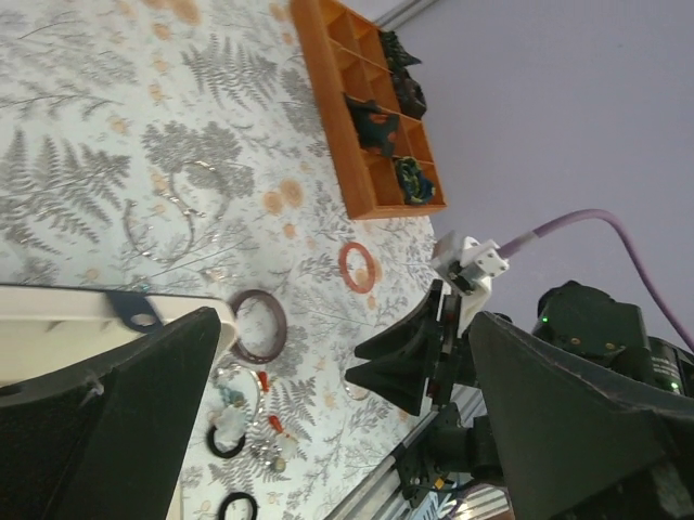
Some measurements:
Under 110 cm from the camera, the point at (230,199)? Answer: yes
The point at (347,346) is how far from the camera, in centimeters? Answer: 55.2 cm
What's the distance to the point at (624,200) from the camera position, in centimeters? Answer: 71.1 cm
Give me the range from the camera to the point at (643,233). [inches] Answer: 27.7 in
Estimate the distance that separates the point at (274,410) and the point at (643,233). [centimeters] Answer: 66.3 cm
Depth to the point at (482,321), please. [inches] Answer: 5.6 in
